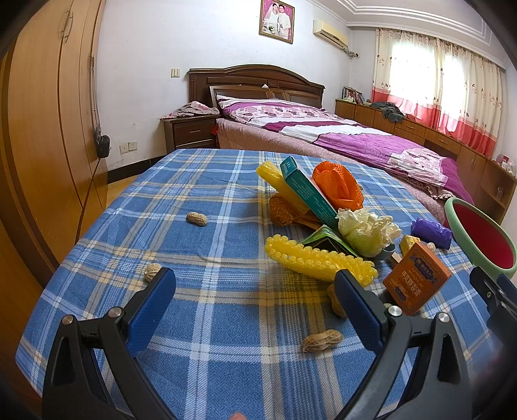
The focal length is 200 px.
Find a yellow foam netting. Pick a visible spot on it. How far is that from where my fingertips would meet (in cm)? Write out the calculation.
Where the fingertips would meet: at (255, 265), depth ≈ 13.1 cm
Yellow foam netting: at (318, 260), depth ≈ 13.4 cm
Ahead = object depth - fingertip depth = 13.4 - 13.1 = 0.3 cm
Right of the fingertips ≈ 4.5 cm
Down from the fingertips ≈ -0.1 cm
Distance = sqrt(ahead^2 + right^2 + down^2) = sqrt(0.3^2 + 4.5^2 + (-0.1)^2) = 4.5 cm
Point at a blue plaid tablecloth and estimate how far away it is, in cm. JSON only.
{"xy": [200, 200], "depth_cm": 26.6}
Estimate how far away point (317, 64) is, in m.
2.325
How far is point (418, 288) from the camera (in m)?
0.108
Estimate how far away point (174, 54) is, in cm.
130.6
